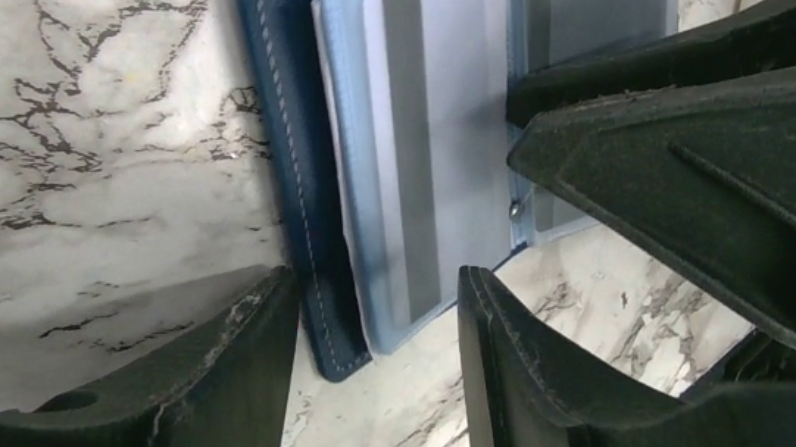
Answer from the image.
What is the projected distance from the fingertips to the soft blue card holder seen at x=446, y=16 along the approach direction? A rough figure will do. Estimated 2 inches.
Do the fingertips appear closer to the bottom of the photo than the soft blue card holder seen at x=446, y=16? Yes.
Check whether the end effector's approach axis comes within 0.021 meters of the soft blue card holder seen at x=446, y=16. No.
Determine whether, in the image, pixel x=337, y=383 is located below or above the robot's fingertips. Pixel x=337, y=383 appears below the robot's fingertips in the image.
